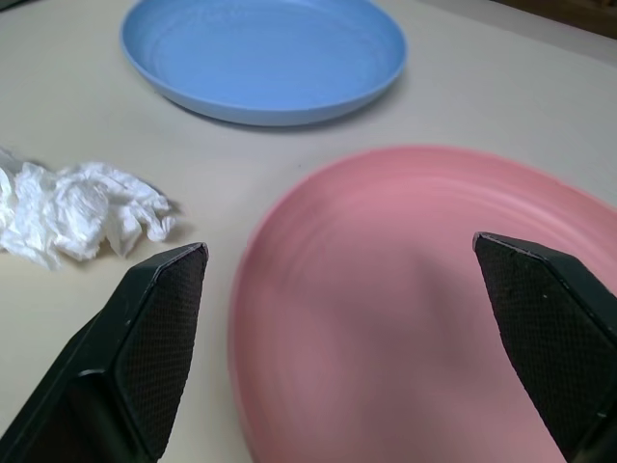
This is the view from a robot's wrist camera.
### How much farther into the scene does the surface at (266, 64) lie than the surface at (94, 193)? Tell me briefly.
About 4.5 in.

### the surface at (362, 258) vs the surface at (160, 72), which is further away
Tell me briefly.
That's the surface at (160, 72).

### Give me the range from the camera to the surface at (79, 178). Tell me briefly.
About 6.9 in.

### How far apart, point to point, are the surface at (266, 64) and the surface at (301, 134)? Tell me briefly.
Roughly 3.4 in.

### Between the surface at (205, 36) and the surface at (301, 134), which is nearer the lens? Tell me briefly.
That would be the surface at (301, 134).

### distance the surface at (160, 72) and the surface at (79, 178)
Tell me briefly.
I get 4.6 in.

